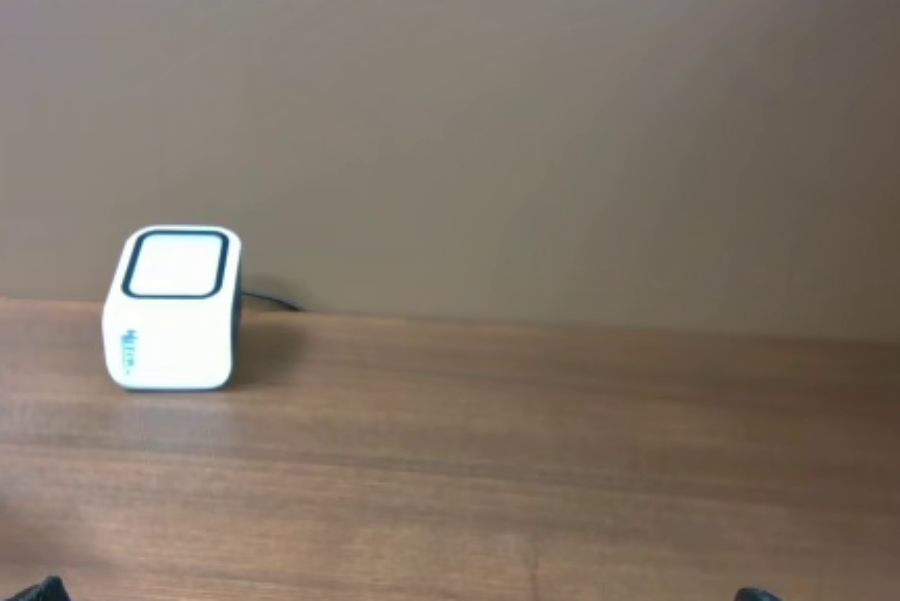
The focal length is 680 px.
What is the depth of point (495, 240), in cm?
60.0
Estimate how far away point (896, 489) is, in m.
0.426
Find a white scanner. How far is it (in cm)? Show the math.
Position in the image: (171, 304)
Edges: (104, 307), (237, 307)
Apparent size = 237 − 104 = 133 px
Actual size ≈ 9.3 cm
Distance from the camera = focal length × actual size / apparent size = 680 × 9.3 / 133 = 47.5 cm
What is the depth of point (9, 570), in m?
0.331
